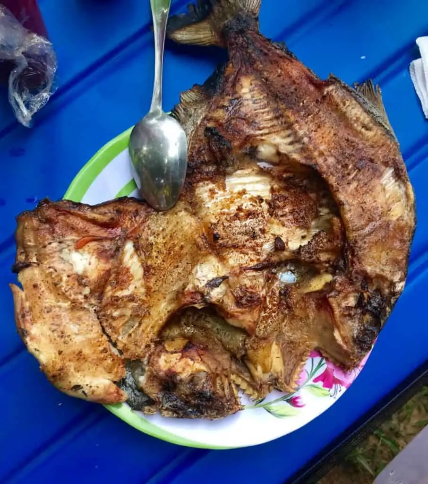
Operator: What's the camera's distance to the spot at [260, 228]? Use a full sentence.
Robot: In this image, the depth of the spot at [260, 228] is roughly 50.8cm.
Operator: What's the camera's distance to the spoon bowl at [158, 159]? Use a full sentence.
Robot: In this image, the depth of the spoon bowl at [158, 159] is roughly 51.3cm.
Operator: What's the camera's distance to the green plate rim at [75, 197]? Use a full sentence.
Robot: In this image, the depth of the green plate rim at [75, 197] is roughly 53.0cm.
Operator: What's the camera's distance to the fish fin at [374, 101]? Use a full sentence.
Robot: In this image, the depth of the fish fin at [374, 101] is roughly 53.7cm.
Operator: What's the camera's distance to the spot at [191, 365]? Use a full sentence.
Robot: In this image, the depth of the spot at [191, 365] is roughly 49.5cm.
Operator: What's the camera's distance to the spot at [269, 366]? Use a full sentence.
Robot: In this image, the depth of the spot at [269, 366] is roughly 51.6cm.
